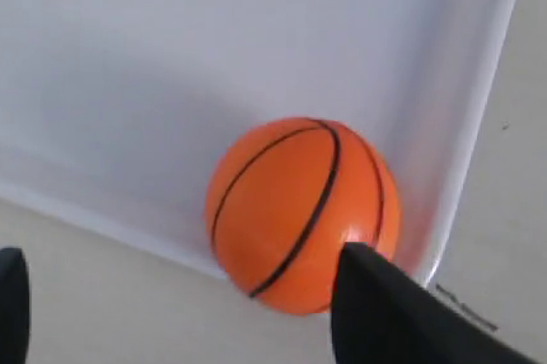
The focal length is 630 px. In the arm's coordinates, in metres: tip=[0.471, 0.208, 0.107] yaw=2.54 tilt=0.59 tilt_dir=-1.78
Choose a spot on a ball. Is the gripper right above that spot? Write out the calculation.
Ball: pixel (302, 215)
Going straight down, the gripper lands at: (226, 276)
Gap right in the picture ~ 0.022 m
Gap up in the picture ~ 0.016 m
Picture right, in the arm's axes = (cos(yaw), sin(yaw)) = (cos(2.54), sin(2.54)) = (-0.824, 0.566)
Picture up, in the arm's axes = (-sin(yaw), cos(yaw)) = (-0.566, -0.824)
Move = gap right * picture right + gap up * picture up = 0.022 * (-0.824, 0.566) + 0.016 * (-0.566, -0.824) = (-0.027, -0.001) m
Target = tip + move = (0.471, 0.208) + (-0.027, -0.001) = (0.444, 0.207) m
Distance to move = sqrt((-0.027)**2 + (-0.001)**2) = 0.027 m
Lined up (within 0.02 m)? 0.027 >= 0.02, so no
